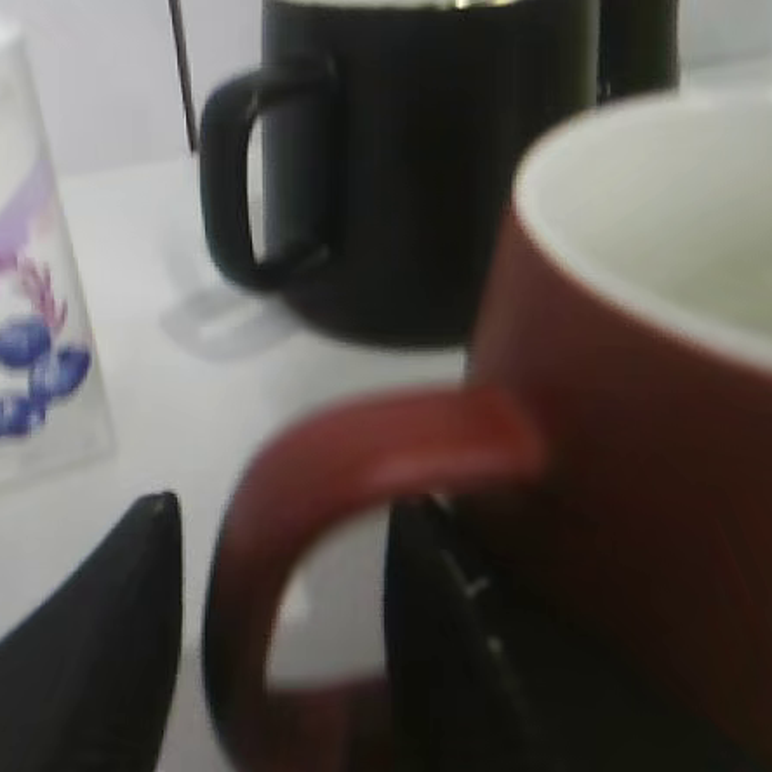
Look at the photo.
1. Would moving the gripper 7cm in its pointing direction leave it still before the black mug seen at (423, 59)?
Yep
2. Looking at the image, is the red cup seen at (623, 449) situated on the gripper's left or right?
Right
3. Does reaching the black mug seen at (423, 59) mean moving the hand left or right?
Right
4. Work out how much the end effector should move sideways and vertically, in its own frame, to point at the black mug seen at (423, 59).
3.2cm to the right, 6.0cm up
